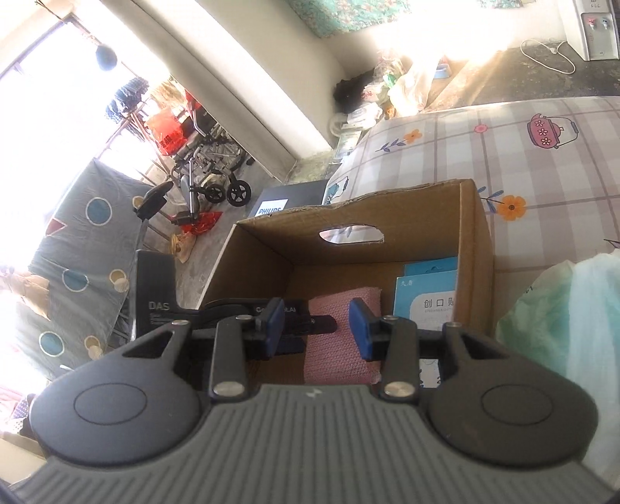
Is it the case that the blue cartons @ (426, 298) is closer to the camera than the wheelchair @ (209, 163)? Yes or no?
yes
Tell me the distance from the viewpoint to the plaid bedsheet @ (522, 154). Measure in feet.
1.0 feet from the camera.
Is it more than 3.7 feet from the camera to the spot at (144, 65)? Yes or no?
yes
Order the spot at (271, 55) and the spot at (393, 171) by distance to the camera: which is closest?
That's the spot at (393, 171).
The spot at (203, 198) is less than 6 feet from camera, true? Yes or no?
no
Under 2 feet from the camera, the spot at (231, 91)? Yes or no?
no
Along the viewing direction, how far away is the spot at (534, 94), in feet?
Close to 2.7 feet.
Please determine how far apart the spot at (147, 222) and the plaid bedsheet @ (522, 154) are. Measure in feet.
Around 9.0 feet, point to point.
